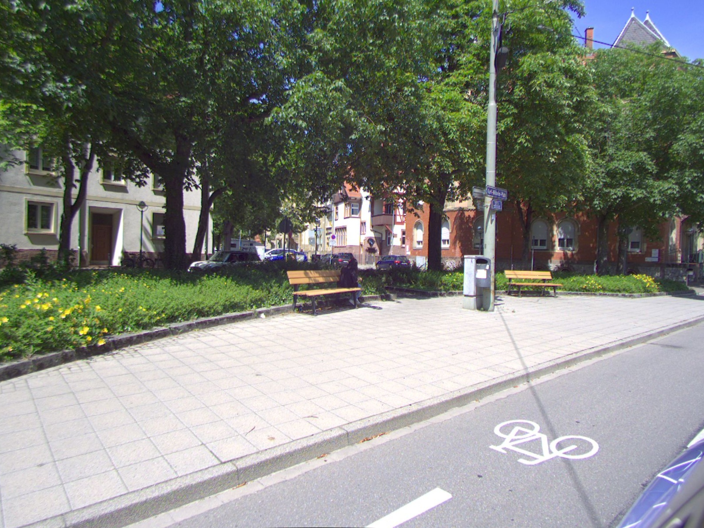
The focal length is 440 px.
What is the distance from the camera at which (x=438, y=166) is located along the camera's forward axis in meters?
14.3

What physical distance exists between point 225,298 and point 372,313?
3.09 m

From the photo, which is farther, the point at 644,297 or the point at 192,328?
the point at 644,297

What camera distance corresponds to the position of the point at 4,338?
4.36 m

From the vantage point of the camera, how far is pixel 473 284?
11176mm

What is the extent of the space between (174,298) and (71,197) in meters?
21.1

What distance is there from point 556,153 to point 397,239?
40865 mm

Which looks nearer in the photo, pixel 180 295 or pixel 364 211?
pixel 180 295

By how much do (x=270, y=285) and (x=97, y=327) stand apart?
418cm

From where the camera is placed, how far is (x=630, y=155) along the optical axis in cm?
1957

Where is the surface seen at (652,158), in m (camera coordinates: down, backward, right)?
(-4.90, -22.03, 14.39)

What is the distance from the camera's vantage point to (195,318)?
6736 millimetres

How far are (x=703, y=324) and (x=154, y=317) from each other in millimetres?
12755

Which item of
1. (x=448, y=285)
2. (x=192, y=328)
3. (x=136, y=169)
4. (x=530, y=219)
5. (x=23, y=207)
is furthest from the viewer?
(x=530, y=219)

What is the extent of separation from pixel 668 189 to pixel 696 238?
29647 mm

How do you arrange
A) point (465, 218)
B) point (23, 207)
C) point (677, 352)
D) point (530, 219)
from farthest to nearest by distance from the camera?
1. point (465, 218)
2. point (530, 219)
3. point (23, 207)
4. point (677, 352)

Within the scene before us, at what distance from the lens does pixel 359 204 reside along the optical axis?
61.1 m

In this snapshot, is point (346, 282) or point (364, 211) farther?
point (364, 211)

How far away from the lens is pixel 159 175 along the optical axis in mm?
10926

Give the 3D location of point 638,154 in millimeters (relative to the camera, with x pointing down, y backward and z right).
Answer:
(-4407, -19144, 11946)

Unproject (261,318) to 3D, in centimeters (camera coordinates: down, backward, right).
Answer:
(96, -791, -167)

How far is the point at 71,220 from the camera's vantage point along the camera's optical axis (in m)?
23.2

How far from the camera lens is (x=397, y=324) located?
8181 millimetres
